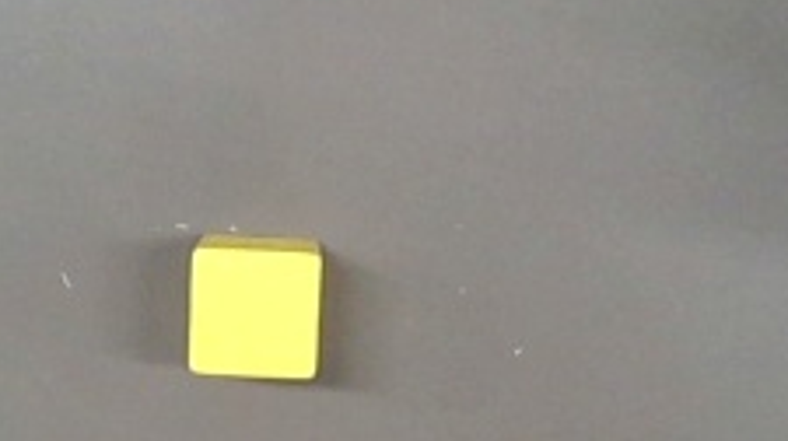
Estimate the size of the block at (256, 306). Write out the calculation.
Real size: about 5.5 cm
Endpoints: (252, 380), (260, 240)
Size in the image = sqrt((260 - 252)^2 + (380 - 240)^2) = 140 px
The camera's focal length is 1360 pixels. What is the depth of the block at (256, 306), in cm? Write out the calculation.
Distance from the camera = focal length * real size / size in the image = 1360 * 5.5 / 140 = 53.4 cm
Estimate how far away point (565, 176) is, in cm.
56.7
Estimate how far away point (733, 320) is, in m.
0.575
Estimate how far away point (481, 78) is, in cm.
56.1
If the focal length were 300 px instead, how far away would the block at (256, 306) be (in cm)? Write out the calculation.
Distance from the camera = focal length * real size / size in the image = 300 * 5.5 / 140 = 11.8 cm
